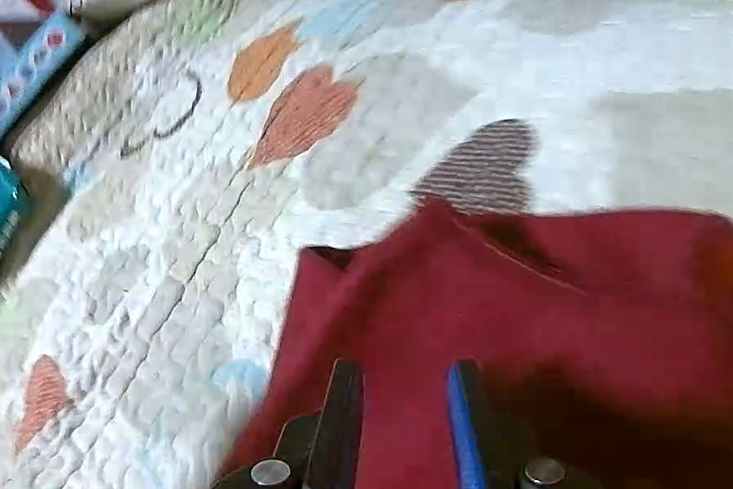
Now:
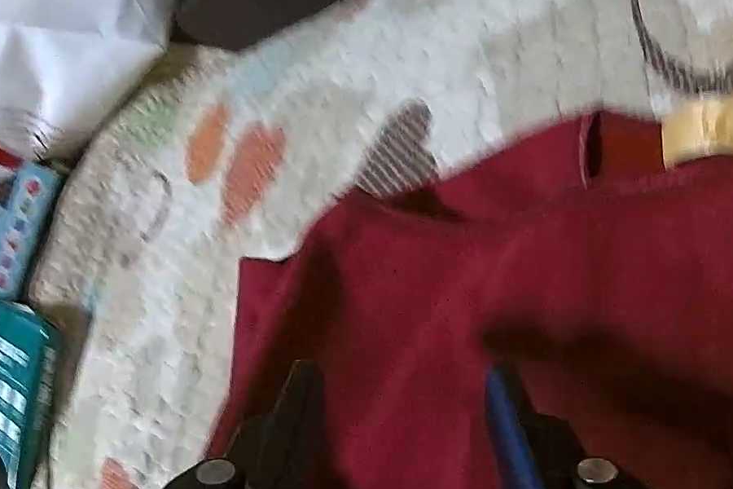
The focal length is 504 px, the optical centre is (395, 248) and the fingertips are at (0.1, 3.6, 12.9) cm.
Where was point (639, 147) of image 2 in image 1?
out of view
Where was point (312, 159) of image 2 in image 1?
[383, 131]
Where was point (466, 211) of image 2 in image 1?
[566, 264]
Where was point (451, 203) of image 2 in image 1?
[543, 246]
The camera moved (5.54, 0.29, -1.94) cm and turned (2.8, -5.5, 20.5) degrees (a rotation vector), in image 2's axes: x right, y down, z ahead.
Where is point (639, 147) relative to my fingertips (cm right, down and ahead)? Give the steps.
In image 1: out of view, so can't triangulate
Depth by eye ≈ 16.8 cm
Right of the camera ≈ 9.0 cm
Down from the camera ≈ -3.8 cm
From the fingertips = (right, down, depth) - fingertips = (9.0, -3.8, 16.8) - (0.1, 3.6, 12.9) = (8.9, -7.4, 3.9) cm
Would closing now pinch that exact spot? no
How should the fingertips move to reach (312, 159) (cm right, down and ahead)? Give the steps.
In image 1: (383, 131)
Lens distortion: small
Corrected for the turn = (383, 131) rotated by (-2.8, 5.5, -20.5) degrees = (395, 159)
Parallax in x = 395 - 312 = 83 px
Pixels from centre = 395 - 395 = 0 px
Depth = (focal length × move right - pixels from centre × move ahead) / parallax = (504 × 5.54 - 0 × (-1.94)) / 83 = (2792.16 - 0) / 83 = 2792.16 / 83 = 33.6 cm
Right of the camera ≈ -5.6 cm
Down from the camera ≈ -6.1 cm
From the fingertips = (right, down, depth) - fingertips = (-5.6, -6.1, 33.6) - (0.1, 3.6, 12.9) = (-5.7, -9.7, 20.7) cm
Would closing now pinch that exact spot? no
